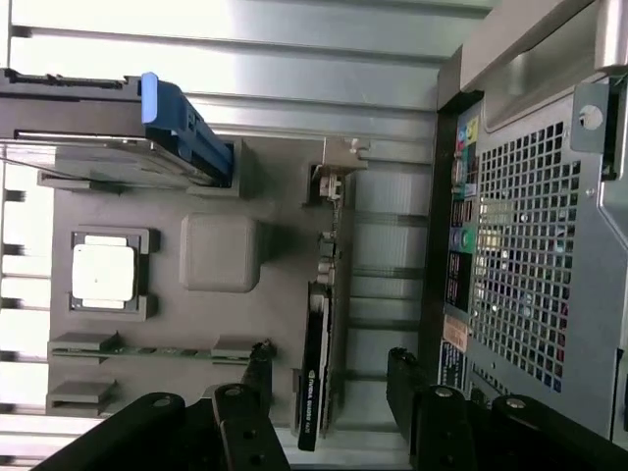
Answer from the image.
1. how far the spot at pixel [101, 312] from the spot at pixel [78, 360]
(Unit: centimetres) Leave out the unit.
3.4
2. How far would I have to move to get from the spot at pixel [114, 32] to the spot at pixel [189, 80] in a straight line, in centimetres? Leave out the unit.
6.7
3. Relative to the camera, is the spot at pixel [114, 32] farther off than the spot at pixel [506, 274]? True or false?
True.
4. Compute the depth of the spot at pixel [101, 312] in camera coordinates. (Unit: centimetres) Leave out the unit.
26.9
5. Depth estimate for the spot at pixel [40, 207], please. (Unit: centimetres) Leave out the unit.
28.5
6. Estimate the distance that separates the spot at pixel [40, 207] and the spot at pixel [506, 274]. (Unit: centimetres) Leave out the unit.
31.7
7. What's the depth to the spot at pixel [216, 64], in centimetres? Leave out the unit.
28.4
8. Looking at this photo, what's the depth of the spot at pixel [189, 80], in centimetres? Leave out the unit.
28.4
